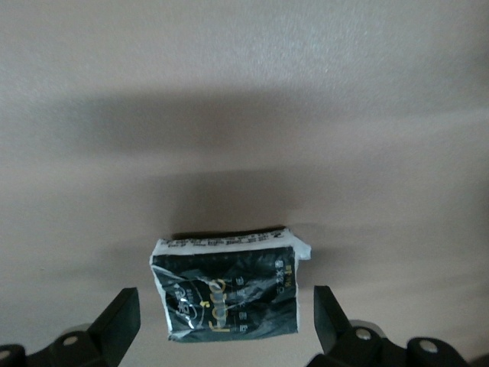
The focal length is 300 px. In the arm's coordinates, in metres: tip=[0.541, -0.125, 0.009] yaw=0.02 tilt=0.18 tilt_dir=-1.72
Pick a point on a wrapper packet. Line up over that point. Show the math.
Wrapper packet: at (227, 294)
Going straight down, the gripper lands at: (226, 292)
Gap right in the image ~ 0.002 m
Gap up in the image ~ 0.009 m
Image right, in the arm's axes = (cos(yaw), sin(yaw)) = (cos(0.02), sin(0.02)) = (1.000, 0.020)
Image up, in the arm's axes = (-sin(yaw), cos(yaw)) = (-0.020, 1.000)
Move = gap right * image right + gap up * image up = 0.002 * (1.000, 0.020) + 0.009 * (-0.020, 1.000) = (0.002, 0.009) m
New position = tip + move = (0.541, -0.125) + (0.002, 0.009) = (0.543, -0.116) m
Length of the move = sqrt(0.002**2 + 0.009**2) = 0.009 m
Already lined up (within 0.02 m)? 0.009 < 0.02, so yes
